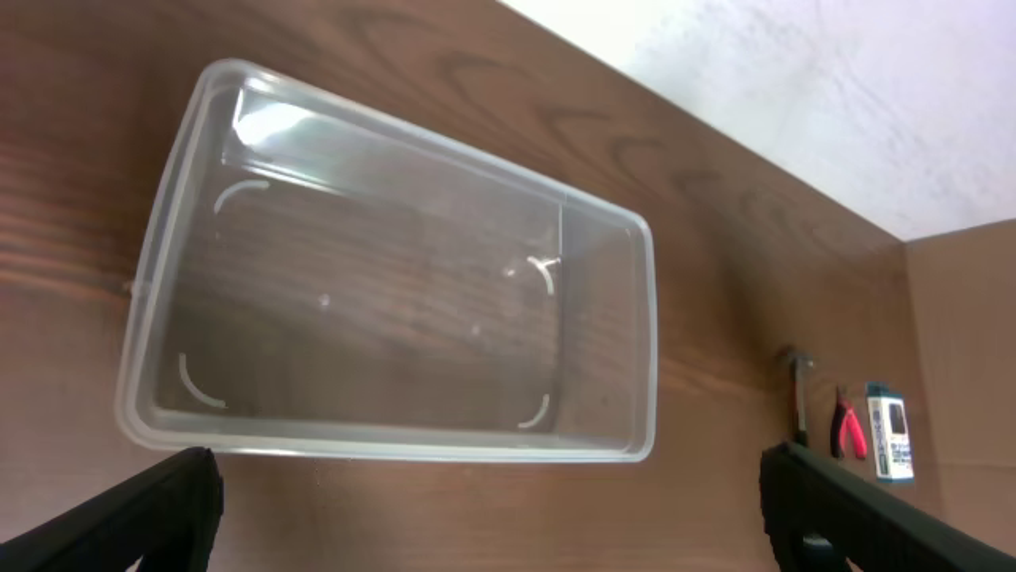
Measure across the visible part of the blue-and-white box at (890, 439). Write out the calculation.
Physical size ≈ 14.1 cm
Opposite edges: (884, 385), (896, 481)
Size in the image = √((896 - 884)² + (481 - 385)²) = 97 px
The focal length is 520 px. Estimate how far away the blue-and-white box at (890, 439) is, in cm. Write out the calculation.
Depth = focal length · physical size / size in the image = 520 · 14.1 / 97 = 75.6 cm
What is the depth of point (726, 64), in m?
0.557
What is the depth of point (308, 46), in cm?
38.3
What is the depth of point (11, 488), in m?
0.251
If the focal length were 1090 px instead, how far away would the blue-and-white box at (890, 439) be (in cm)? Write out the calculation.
Depth = focal length · physical size / size in the image = 1090 · 14.1 / 97 = 158.4 cm
